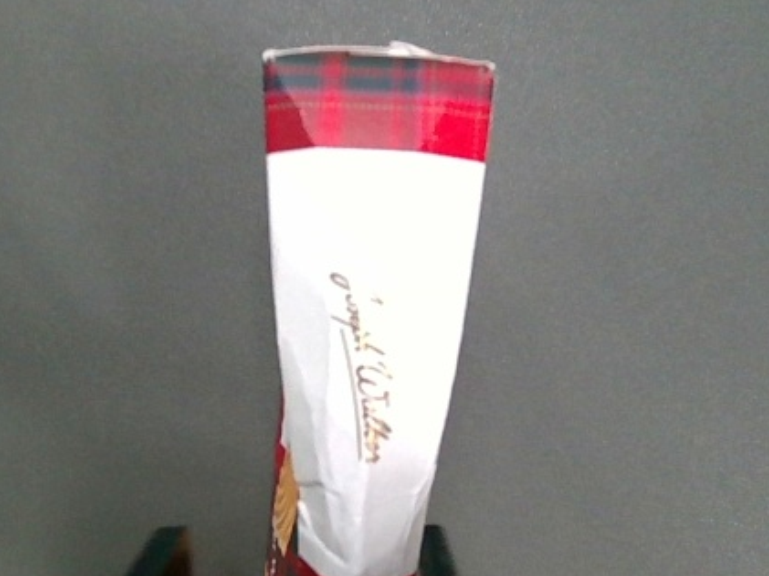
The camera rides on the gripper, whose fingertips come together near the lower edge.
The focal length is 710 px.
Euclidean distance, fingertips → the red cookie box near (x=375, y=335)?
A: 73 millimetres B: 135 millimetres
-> A: 73 millimetres
